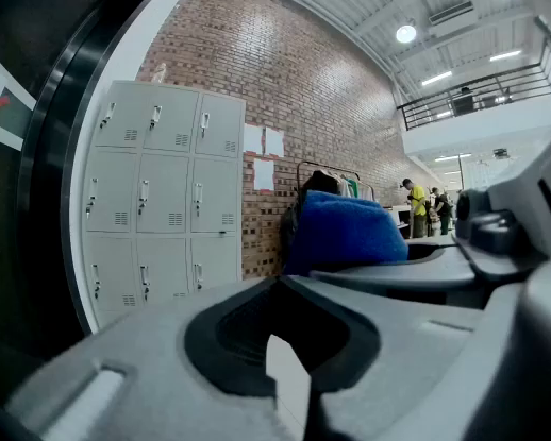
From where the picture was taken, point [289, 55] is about 1536mm away.
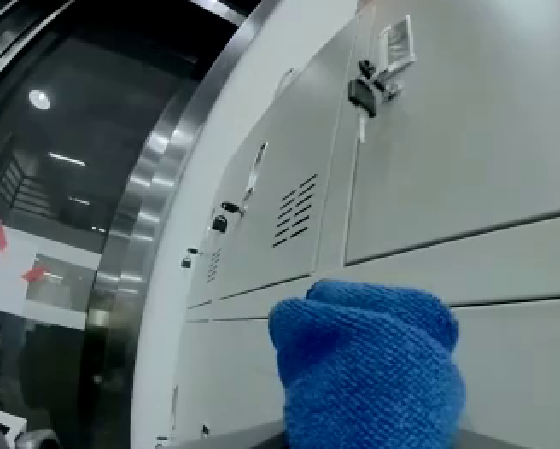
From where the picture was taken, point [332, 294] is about 86mm away.
